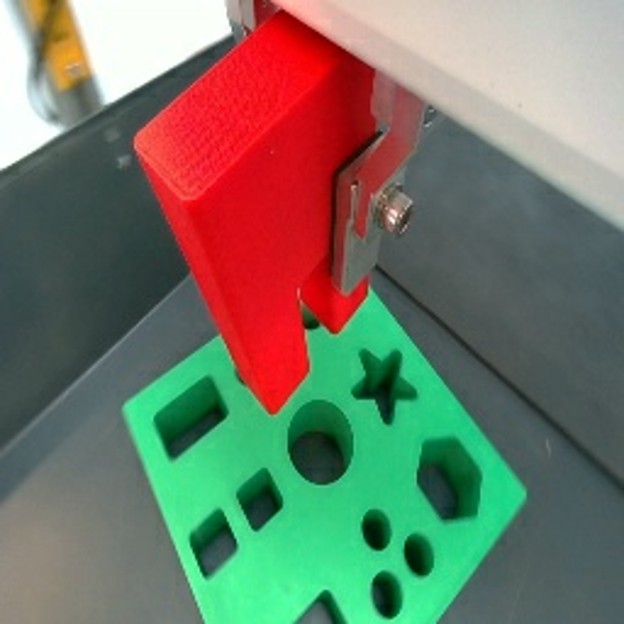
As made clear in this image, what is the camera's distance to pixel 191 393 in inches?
12.53

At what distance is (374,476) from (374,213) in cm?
20.5

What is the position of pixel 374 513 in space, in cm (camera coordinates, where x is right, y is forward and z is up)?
(5.2, 28.4, -11.3)

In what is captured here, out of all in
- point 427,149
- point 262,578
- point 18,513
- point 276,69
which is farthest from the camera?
point 427,149

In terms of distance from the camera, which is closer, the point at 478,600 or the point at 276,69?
the point at 276,69

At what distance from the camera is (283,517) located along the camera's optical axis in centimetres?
27.3

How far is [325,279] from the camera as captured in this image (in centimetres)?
16.1

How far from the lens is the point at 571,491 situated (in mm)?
344

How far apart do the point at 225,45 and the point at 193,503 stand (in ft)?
1.048

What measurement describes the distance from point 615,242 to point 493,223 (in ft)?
0.328

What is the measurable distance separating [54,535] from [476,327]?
409 millimetres

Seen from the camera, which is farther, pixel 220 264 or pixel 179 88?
pixel 179 88

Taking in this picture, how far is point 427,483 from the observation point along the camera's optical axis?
336 mm

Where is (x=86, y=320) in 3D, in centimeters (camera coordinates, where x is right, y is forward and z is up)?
(-20.3, 35.2, -0.6)

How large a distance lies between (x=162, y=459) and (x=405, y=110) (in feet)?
0.844

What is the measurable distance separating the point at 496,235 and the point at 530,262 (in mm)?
37

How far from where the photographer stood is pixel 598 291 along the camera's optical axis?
1.126 feet

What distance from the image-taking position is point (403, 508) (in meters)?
0.280

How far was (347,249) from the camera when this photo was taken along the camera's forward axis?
136mm

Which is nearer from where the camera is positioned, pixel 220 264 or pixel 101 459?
pixel 220 264

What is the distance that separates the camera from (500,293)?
381 millimetres

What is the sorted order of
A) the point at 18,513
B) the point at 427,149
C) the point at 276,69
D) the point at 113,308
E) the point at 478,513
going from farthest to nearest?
the point at 427,149, the point at 113,308, the point at 18,513, the point at 478,513, the point at 276,69

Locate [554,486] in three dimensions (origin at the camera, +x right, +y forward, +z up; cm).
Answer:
(22.9, 34.5, -12.0)
